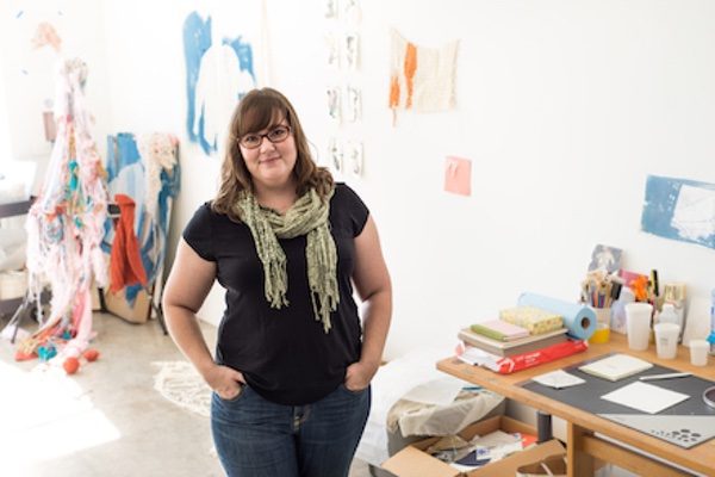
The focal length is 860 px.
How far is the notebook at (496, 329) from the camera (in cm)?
236.7
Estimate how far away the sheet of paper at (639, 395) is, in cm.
209.4
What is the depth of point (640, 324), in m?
2.407
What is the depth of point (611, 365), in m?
2.275
